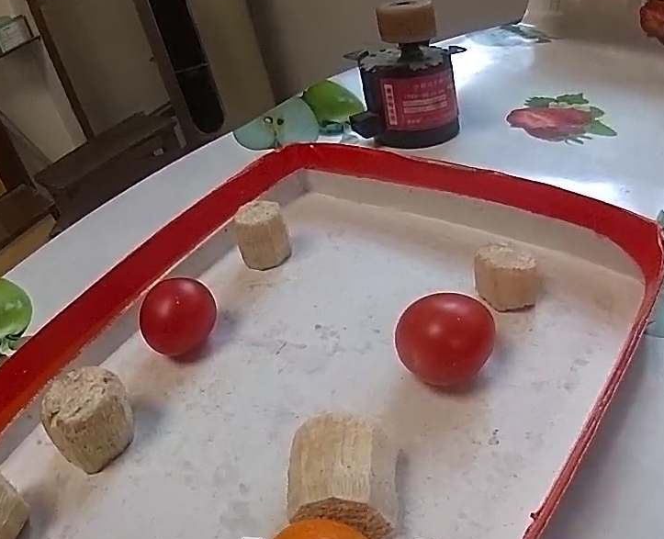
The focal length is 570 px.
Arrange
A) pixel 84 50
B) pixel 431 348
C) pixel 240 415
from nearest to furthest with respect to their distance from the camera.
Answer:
pixel 431 348
pixel 240 415
pixel 84 50

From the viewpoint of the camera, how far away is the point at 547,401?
17.5 centimetres

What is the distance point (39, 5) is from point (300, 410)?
1.92 m

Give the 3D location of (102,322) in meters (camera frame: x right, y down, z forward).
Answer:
(-0.104, 0.020, 0.242)

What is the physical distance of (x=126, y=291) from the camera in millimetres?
250

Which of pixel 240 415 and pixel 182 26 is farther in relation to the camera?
pixel 182 26

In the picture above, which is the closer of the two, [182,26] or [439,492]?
[439,492]

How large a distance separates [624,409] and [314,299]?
13.2cm

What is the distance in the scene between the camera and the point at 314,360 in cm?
21.1

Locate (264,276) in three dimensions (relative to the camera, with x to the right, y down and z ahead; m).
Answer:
(-0.031, 0.003, 0.262)

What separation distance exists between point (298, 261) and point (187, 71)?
5.737ft

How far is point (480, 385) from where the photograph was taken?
0.19 meters

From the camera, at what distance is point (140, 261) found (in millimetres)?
256

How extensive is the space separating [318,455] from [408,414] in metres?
0.05

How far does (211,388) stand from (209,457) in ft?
0.11

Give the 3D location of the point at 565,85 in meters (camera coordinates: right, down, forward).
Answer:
(0.177, -0.153, 0.403)

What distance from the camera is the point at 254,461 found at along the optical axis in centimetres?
17.9

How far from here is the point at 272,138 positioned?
0.37 meters

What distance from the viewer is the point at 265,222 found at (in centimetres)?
25.3

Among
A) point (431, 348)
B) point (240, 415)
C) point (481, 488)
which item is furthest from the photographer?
point (240, 415)

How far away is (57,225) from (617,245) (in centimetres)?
116.2

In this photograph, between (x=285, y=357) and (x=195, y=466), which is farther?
(x=285, y=357)

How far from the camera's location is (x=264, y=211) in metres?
0.26
